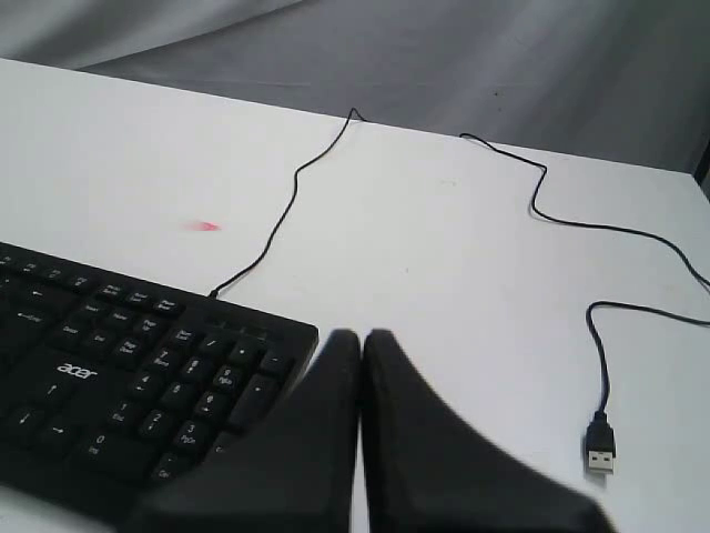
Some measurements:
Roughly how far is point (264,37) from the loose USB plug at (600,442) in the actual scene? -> 107.2 cm
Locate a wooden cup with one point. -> I can't see the wooden cup here.
